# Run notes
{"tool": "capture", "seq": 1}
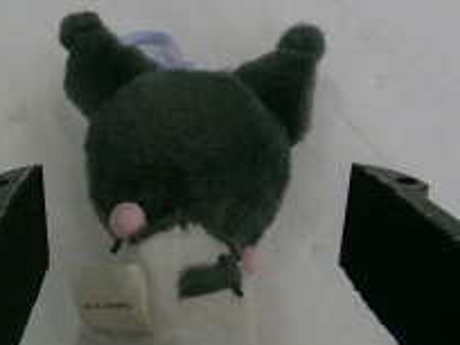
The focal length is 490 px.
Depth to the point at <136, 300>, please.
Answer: About 0.106 meters.
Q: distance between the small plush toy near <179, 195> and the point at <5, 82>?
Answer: About 0.113 meters.
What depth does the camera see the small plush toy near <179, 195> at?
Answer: About 0.126 meters.
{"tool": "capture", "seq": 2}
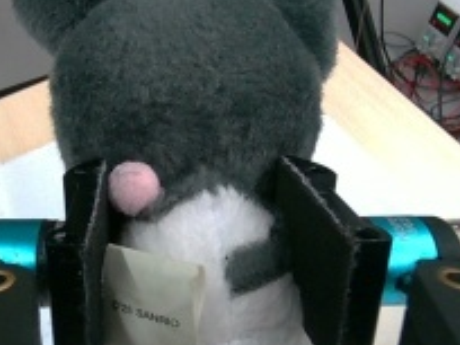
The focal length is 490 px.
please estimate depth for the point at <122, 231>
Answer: About 0.096 meters.
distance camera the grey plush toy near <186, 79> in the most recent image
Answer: About 0.095 meters.
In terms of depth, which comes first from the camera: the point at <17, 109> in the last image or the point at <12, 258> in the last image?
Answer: The point at <12, 258> in the last image.
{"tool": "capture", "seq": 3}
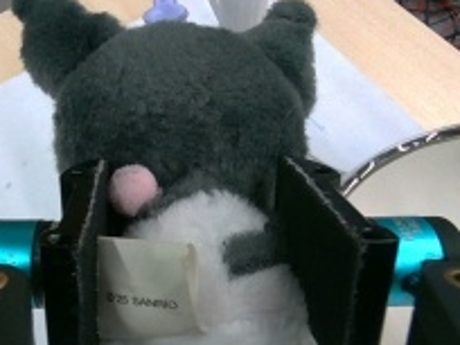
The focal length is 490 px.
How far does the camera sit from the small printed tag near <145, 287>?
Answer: About 0.081 meters.
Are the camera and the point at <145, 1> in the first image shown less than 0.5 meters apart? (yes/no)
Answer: Yes.
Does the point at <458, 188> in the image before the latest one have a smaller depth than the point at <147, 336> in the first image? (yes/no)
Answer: No.
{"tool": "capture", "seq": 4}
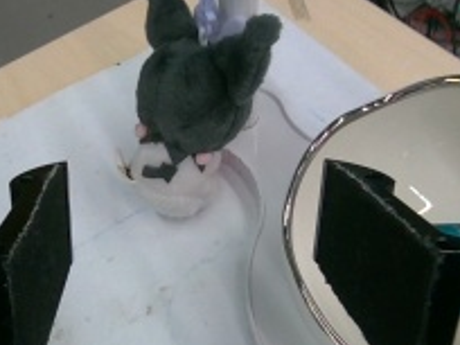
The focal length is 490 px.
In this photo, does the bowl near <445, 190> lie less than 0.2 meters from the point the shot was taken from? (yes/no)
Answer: No.
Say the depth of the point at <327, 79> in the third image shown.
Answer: About 0.316 meters.
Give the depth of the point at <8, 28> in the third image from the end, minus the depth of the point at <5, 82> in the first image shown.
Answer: 1.197 meters.
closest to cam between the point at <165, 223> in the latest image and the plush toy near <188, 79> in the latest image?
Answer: The plush toy near <188, 79> in the latest image.
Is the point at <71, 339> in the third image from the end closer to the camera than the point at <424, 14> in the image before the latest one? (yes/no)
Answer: Yes.
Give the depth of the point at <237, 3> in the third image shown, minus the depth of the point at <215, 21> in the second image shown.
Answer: 0.088 meters.
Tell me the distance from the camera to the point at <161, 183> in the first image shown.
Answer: About 0.125 meters.
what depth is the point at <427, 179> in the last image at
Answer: About 0.254 meters.
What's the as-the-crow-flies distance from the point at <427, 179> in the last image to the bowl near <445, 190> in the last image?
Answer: About 0.010 meters.
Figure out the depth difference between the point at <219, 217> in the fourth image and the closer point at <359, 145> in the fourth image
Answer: About 0.064 meters.
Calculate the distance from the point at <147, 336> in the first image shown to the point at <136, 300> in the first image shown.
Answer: About 0.009 meters.
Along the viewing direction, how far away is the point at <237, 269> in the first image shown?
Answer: About 0.123 meters.
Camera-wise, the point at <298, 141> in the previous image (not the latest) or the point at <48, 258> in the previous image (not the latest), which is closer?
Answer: The point at <48, 258> in the previous image (not the latest).
